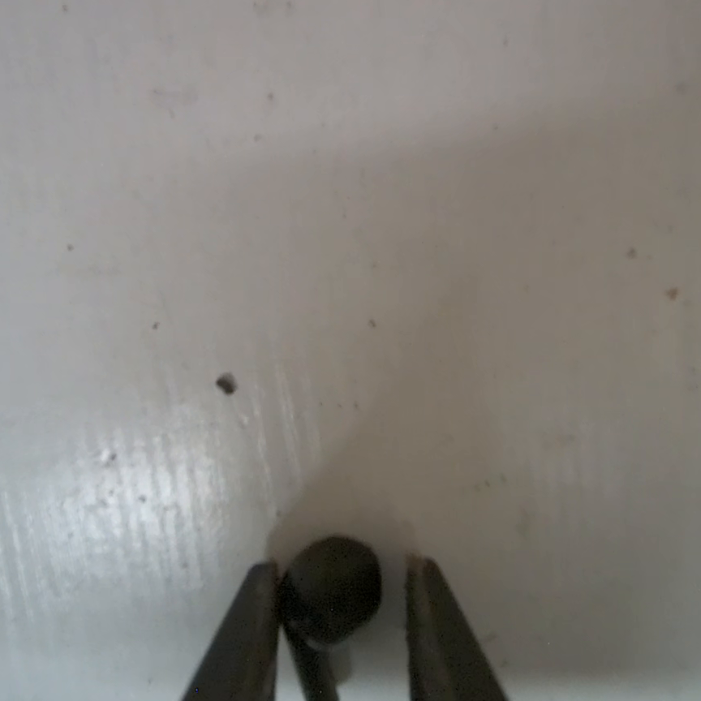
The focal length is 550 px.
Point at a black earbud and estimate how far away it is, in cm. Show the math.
Position in the image: (329, 589)
Edges: (297, 672), (353, 538)
Apparent span = sqrt((353 - 297)**2 + (672 - 538)**2) = 145 px
Actual span ~ 2.5 cm
Depth = focal length * actual span / apparent span = 550 * 2.5 / 145 = 9.5 cm
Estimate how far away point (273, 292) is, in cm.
8.8
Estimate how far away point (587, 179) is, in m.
0.084
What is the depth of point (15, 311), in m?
0.089
